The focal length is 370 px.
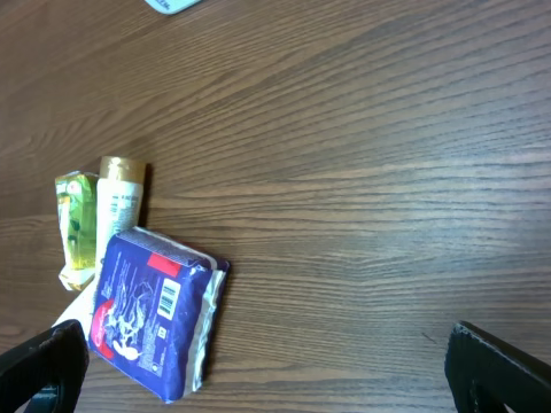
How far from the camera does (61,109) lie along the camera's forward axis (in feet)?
1.70

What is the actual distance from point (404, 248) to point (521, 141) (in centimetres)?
10.8

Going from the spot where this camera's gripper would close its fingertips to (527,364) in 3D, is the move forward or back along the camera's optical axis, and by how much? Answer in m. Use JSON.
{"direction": "back", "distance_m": 0.024}

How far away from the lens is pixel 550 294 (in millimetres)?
245

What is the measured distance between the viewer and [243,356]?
13.75 inches

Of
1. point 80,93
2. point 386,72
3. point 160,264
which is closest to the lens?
point 386,72

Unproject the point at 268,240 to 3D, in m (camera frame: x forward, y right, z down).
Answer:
(0.345, -0.007, 0.031)

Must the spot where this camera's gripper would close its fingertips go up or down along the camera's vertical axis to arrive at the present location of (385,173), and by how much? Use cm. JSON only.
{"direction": "up", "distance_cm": 6.1}

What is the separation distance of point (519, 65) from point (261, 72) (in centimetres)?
21.3

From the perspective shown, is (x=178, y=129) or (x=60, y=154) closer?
(x=178, y=129)

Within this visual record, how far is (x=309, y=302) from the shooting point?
12.68 inches

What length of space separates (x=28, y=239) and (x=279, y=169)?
1.388 ft

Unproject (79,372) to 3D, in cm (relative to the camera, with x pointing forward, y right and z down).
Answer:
(9.2, -4.9, 4.2)

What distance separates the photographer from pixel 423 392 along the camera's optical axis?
27.6 cm

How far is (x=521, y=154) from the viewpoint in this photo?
0.26 meters

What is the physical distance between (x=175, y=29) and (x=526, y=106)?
1.177ft

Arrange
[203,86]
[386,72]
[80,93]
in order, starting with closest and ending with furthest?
[386,72] < [203,86] < [80,93]

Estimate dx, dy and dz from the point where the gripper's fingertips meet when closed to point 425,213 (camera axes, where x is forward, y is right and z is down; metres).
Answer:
(0.189, 0.116, -0.029)

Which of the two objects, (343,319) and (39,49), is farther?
(39,49)

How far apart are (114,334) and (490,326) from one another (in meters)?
0.32

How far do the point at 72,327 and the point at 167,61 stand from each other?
0.40 meters

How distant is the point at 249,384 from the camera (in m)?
0.34

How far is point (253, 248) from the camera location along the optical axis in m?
0.35

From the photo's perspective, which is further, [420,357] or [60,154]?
[60,154]

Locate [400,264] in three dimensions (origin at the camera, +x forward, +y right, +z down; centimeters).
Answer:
(29.0, 9.6, 4.5)

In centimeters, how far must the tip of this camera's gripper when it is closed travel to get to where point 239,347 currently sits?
27.7

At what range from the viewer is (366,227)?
30.4 cm
